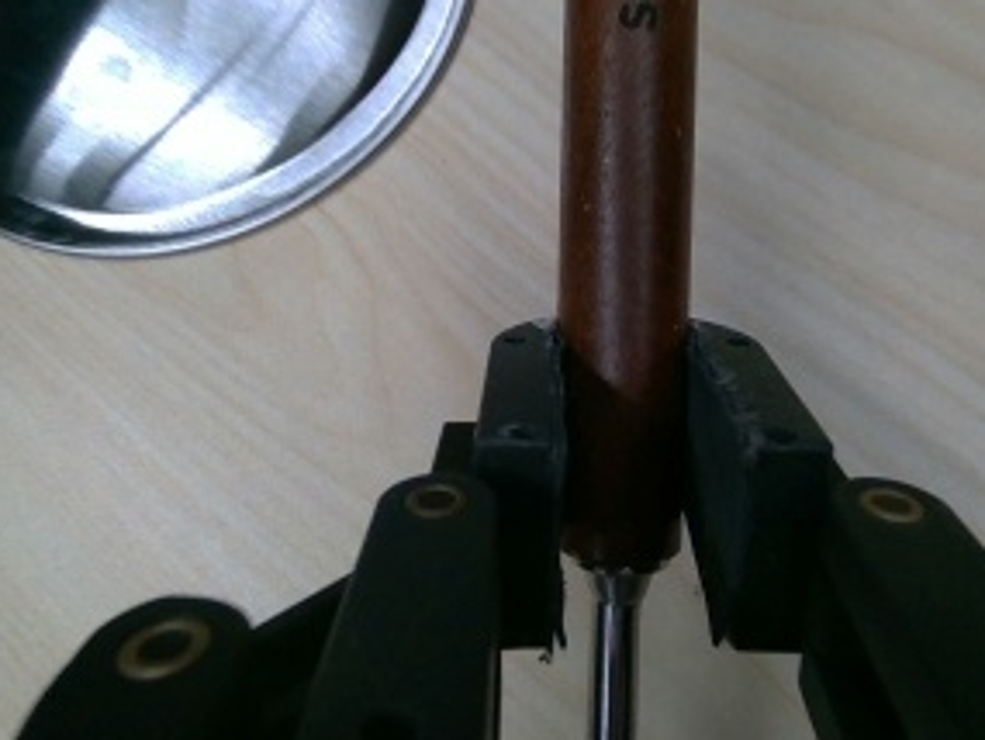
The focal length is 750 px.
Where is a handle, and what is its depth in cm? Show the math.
Position in the image: (627, 223)
Endpoints: (563, 239), (690, 242)
Size in the image = √((690 − 563)² + (242 − 239)²) = 127 px
Actual size ≈ 1.5 cm
Depth = focal length × actual size ÷ size in the image = 750 × 1.5 ÷ 127 = 8.9 cm
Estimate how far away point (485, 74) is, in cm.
16.7
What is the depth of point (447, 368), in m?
0.154
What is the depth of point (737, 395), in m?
0.076
